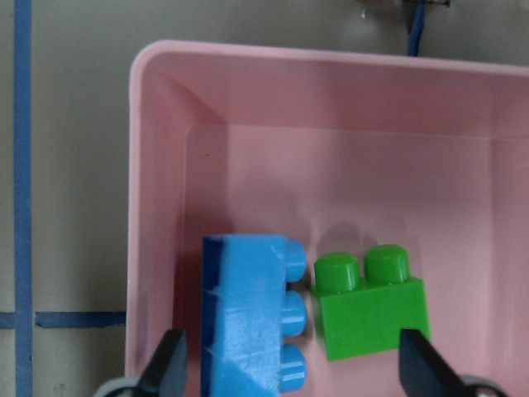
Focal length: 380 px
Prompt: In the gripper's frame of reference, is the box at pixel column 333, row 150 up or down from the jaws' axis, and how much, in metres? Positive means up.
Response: 0.079

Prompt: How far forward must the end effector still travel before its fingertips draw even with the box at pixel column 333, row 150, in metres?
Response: 0.104

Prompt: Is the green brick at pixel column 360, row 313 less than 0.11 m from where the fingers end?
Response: Yep

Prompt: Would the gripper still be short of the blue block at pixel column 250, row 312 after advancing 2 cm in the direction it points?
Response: Yep

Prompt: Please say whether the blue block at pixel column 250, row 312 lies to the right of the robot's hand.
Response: Nope

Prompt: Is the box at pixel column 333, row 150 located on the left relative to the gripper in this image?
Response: Nope

